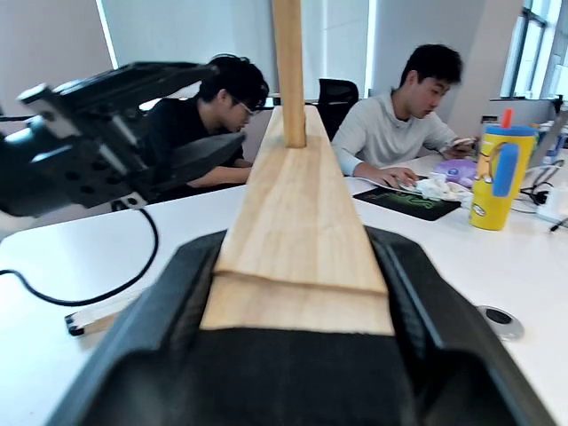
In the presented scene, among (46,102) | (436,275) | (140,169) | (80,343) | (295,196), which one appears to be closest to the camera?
(436,275)

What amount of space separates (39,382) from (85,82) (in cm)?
30.4

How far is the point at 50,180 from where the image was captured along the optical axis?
5.79 inches

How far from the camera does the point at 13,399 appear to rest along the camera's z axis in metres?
0.25

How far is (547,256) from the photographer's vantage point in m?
0.48

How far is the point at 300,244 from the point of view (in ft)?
0.24

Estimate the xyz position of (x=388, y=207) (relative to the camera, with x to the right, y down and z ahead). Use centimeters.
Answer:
(26.5, -4.8, 72.2)

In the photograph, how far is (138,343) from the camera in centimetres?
5.3

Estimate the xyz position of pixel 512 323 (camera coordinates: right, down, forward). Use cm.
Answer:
(27.3, 12.0, 32.9)

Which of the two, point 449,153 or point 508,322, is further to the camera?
point 449,153

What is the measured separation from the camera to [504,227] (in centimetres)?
59.5

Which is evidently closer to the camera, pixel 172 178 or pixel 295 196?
pixel 295 196

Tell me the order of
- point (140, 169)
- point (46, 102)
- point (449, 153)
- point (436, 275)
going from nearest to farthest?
point (436, 275)
point (46, 102)
point (140, 169)
point (449, 153)

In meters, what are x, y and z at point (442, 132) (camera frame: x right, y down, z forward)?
(0.765, -0.463, 1.352)

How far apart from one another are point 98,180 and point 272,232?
0.12m

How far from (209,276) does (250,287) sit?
11mm

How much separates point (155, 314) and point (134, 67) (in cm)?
14.0

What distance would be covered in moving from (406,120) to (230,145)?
4.018ft

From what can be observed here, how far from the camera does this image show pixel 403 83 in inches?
43.53

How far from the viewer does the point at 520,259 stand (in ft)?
1.55

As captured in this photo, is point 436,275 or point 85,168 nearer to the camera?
point 436,275

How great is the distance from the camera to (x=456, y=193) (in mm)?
752

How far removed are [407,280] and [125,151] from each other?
16.8 cm
